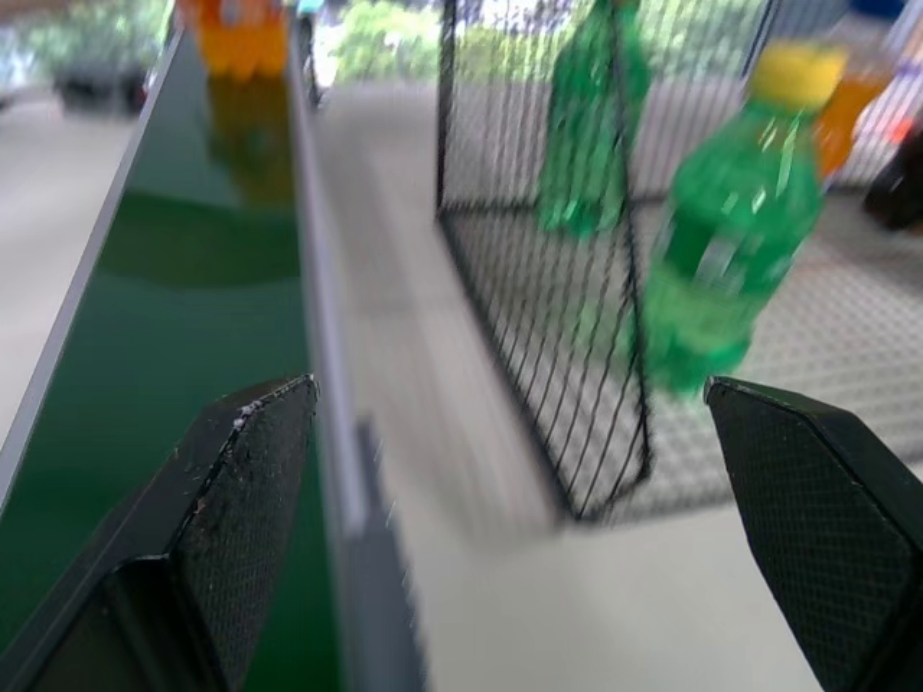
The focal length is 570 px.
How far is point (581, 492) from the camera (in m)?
0.234
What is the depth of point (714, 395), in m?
0.100
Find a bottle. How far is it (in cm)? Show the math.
Position in the image: (744, 193)
Edge pixels: (670, 196), (807, 236)
Size in pixels = √((807 - 670)² + (236 - 196)²) = 143 px
True size ≈ 5.7 cm
Distance from the camera = focal length × true size / size in pixels = 570 × 5.7 / 143 = 22.7 cm
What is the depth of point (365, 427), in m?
0.165
